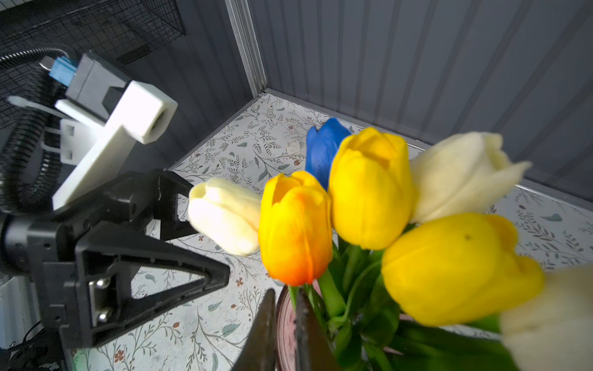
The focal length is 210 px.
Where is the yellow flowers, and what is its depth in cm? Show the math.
Location: (369, 189)
Opposite edges: (363, 130), (380, 249)
Size in the image = sqrt((380 - 363)**2 + (249 - 130)**2) = 120 px
Actual size ~ 4.3 cm
Distance = focal length * actual size / size in the image = 210 * 4.3 / 120 = 7.5 cm
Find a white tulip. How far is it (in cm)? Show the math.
Location: (225, 215)
Opposite edges: (223, 249), (224, 179)
Size in the image = sqrt((224 - 223)**2 + (249 - 179)**2) = 70 px
Actual size ~ 3.3 cm
Distance = focal length * actual size / size in the image = 210 * 3.3 / 70 = 9.9 cm
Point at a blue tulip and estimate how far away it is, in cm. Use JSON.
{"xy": [320, 147], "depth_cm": 10.5}
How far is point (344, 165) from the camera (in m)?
0.07
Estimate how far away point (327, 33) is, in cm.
47.4
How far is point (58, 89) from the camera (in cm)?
12.7
